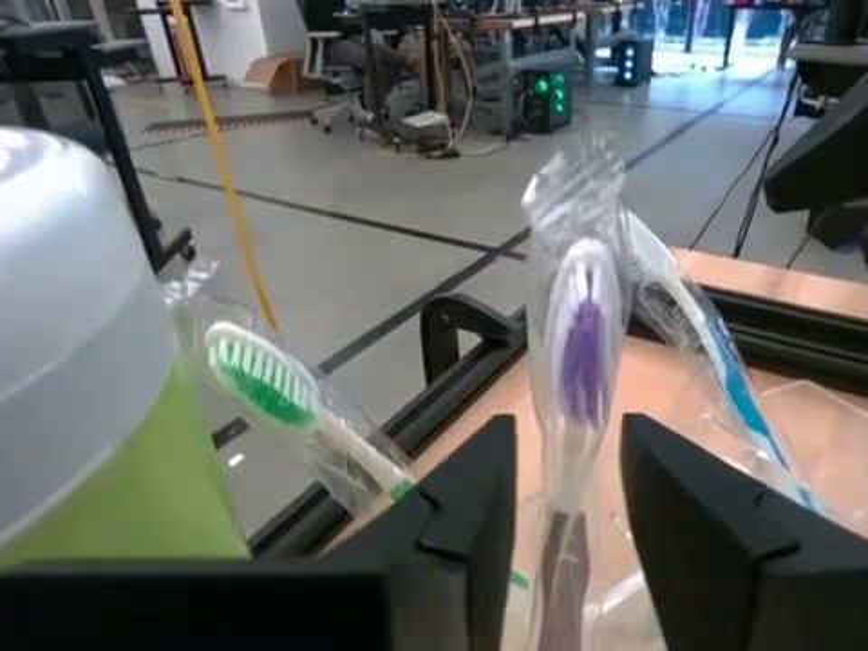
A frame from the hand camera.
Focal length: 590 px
my fingertips and the green brush at (272, 384): how far apart, in inches? ~2.7 in
